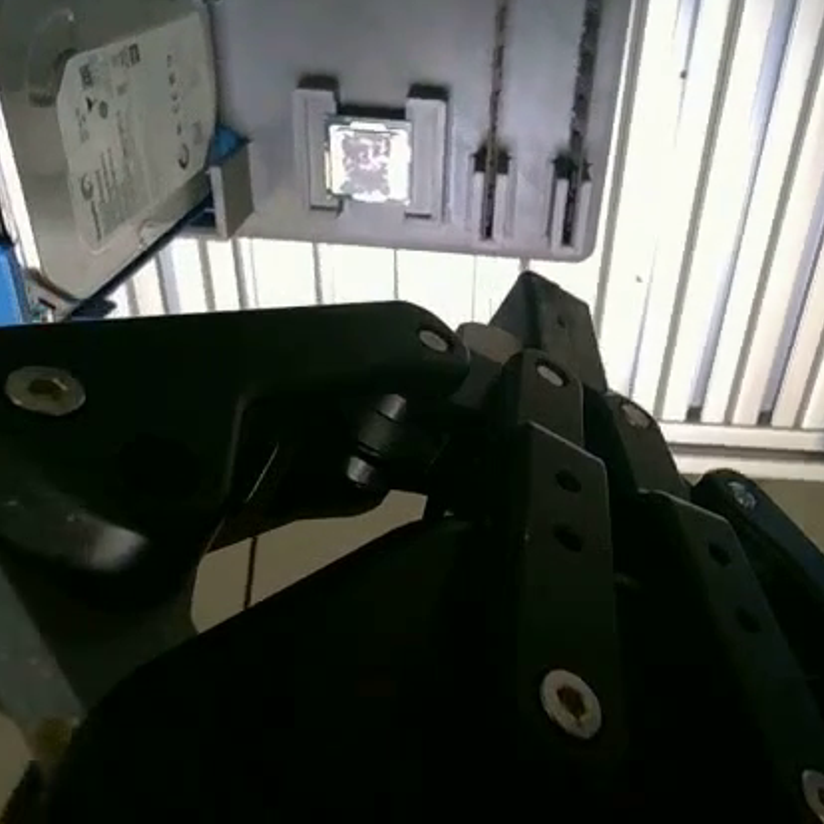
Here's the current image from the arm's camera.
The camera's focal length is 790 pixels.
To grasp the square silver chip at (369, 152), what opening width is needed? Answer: Somewhere near 36 millimetres.
